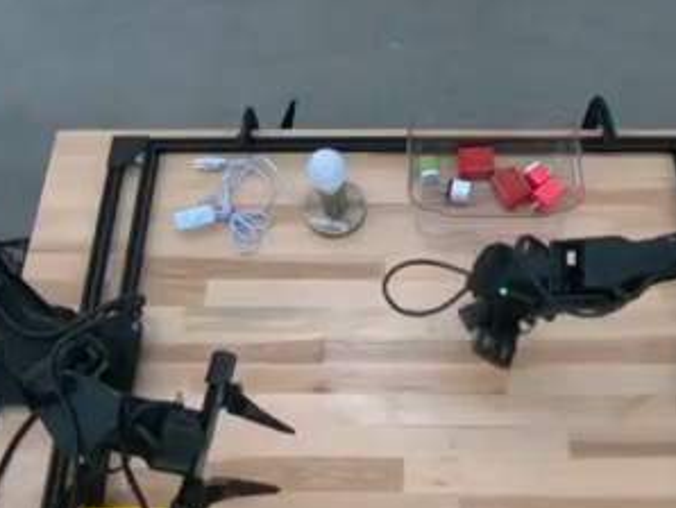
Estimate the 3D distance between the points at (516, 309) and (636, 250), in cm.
20.1
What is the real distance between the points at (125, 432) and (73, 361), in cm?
8.6
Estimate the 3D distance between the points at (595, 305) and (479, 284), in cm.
15.6
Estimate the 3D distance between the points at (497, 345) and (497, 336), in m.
0.01
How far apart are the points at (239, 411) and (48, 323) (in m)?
0.20
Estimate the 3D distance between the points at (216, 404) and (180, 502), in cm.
9.6
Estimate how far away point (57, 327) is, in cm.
69.8
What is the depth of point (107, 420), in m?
0.61
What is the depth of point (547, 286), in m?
0.83
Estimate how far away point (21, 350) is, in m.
0.69
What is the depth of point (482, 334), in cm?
91.8
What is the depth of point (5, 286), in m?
0.70
